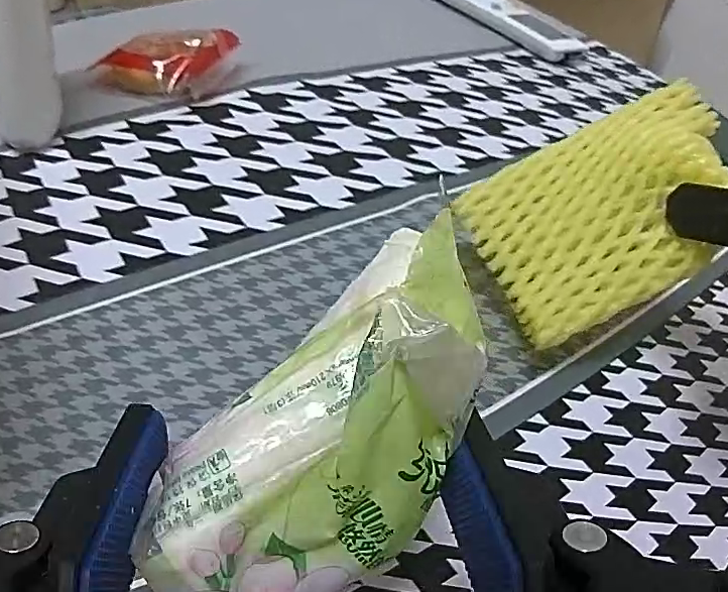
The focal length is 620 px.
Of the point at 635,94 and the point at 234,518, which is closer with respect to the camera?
the point at 234,518

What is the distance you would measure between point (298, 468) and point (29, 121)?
0.251m

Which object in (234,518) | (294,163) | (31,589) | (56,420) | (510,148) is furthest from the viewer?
(510,148)

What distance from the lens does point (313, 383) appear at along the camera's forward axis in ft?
0.329

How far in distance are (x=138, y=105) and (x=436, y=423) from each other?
281mm

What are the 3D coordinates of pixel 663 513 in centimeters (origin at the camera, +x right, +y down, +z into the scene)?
(10.2, 7.3, 18.3)

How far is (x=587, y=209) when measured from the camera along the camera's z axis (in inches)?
8.19

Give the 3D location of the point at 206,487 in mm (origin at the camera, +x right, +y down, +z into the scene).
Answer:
(-25, 31, 95)

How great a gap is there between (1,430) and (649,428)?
22.1 centimetres

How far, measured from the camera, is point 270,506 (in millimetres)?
94

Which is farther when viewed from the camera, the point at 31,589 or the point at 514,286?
the point at 514,286

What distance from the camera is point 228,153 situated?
291mm

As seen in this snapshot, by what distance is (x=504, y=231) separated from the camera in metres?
0.224

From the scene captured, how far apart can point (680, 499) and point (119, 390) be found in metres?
0.192

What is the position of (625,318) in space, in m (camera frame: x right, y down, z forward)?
(0.111, 0.011, 0.248)

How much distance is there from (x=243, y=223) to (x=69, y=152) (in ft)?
0.340

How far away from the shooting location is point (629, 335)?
242 mm

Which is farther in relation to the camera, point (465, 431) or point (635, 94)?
point (635, 94)

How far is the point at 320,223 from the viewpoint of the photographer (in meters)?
0.262

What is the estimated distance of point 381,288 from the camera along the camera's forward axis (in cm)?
10.6

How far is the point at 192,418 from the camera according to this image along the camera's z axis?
0.186 meters

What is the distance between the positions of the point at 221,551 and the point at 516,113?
336mm

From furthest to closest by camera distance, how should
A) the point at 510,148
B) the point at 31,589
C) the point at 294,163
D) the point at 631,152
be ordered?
the point at 510,148
the point at 294,163
the point at 631,152
the point at 31,589
